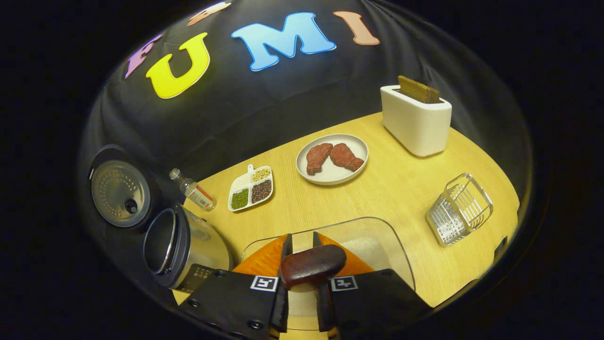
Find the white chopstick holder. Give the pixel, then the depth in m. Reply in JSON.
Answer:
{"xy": [415, 122], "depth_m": 0.252}

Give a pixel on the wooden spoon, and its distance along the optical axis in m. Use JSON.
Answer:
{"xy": [312, 265], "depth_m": 0.068}

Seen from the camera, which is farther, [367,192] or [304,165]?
[304,165]

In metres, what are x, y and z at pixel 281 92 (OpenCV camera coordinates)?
(-0.080, -0.335, 0.480)

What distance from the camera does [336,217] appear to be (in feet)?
0.933

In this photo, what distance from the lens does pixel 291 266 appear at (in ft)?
0.227

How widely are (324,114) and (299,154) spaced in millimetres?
275

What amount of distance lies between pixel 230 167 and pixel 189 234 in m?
0.448

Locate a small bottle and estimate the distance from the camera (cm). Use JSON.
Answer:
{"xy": [193, 191], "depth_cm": 37.2}

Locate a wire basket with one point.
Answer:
(458, 208)

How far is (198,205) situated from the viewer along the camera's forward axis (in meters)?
0.400

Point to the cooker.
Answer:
(184, 250)

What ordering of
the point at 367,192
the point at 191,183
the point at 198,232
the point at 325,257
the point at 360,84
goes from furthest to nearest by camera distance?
the point at 360,84 > the point at 191,183 > the point at 367,192 > the point at 198,232 > the point at 325,257

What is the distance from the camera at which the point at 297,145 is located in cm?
53.1

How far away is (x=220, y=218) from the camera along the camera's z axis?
387 mm

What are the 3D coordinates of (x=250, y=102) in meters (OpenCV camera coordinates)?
(-0.194, -0.294, 0.472)

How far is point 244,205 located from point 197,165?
39.2 centimetres

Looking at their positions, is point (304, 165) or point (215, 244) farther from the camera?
point (304, 165)

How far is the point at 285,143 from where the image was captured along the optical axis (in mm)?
619

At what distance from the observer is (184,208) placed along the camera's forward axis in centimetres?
23.7

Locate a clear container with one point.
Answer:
(377, 231)

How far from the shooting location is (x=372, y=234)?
0.228m

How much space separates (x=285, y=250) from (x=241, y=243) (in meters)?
0.267
